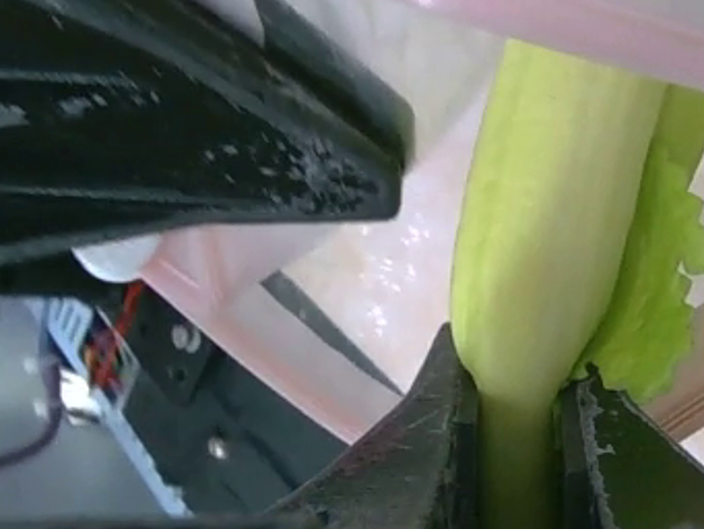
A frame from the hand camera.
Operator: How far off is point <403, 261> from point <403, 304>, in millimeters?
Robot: 17 mm
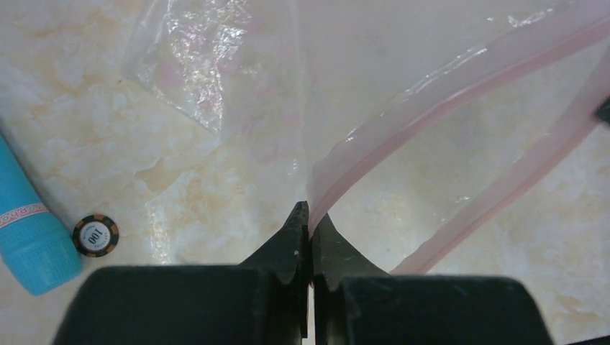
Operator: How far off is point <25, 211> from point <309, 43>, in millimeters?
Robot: 290 mm
